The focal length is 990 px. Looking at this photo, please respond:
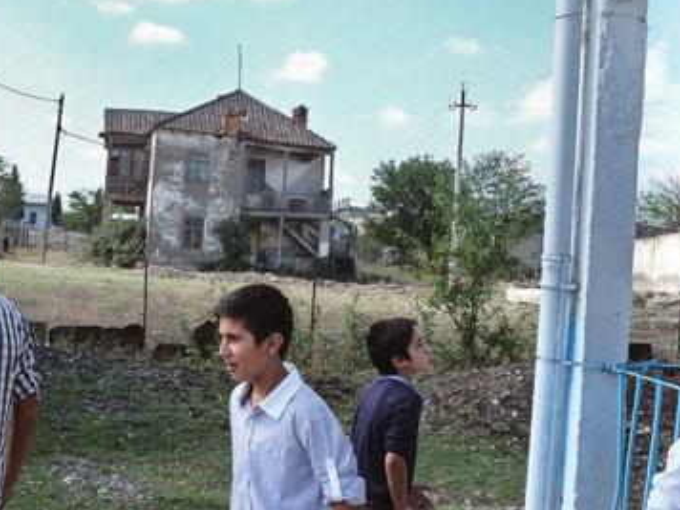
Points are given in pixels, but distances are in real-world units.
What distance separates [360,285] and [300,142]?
1306 cm

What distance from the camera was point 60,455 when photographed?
7726 millimetres

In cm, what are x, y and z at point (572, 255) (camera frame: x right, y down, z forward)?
(103, 0, 437)

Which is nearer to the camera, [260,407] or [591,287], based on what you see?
[260,407]

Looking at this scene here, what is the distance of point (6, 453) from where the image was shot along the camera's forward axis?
3072 mm

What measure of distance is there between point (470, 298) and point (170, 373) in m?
3.49

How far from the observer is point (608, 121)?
4.33 m

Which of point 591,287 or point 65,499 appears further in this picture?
point 65,499

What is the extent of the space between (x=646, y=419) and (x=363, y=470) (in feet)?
19.5

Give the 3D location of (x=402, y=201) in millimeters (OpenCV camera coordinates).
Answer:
(3394, -2926, 53950)

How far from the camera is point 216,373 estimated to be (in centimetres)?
1116

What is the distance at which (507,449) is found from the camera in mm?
8537

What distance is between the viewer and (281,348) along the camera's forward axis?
2.54 metres

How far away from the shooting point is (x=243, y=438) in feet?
8.36

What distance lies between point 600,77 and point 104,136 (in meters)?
48.6

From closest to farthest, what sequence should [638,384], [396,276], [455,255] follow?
[638,384], [455,255], [396,276]

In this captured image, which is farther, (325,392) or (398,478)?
(325,392)

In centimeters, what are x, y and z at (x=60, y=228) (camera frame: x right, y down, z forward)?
(-2066, -197, 7269)

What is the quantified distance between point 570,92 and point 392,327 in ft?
4.98

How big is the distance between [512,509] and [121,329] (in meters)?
6.60

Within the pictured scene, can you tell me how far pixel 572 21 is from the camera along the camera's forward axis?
441 centimetres

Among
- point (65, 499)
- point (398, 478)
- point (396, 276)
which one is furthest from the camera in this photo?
point (396, 276)

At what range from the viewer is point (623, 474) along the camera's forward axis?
4.49 meters
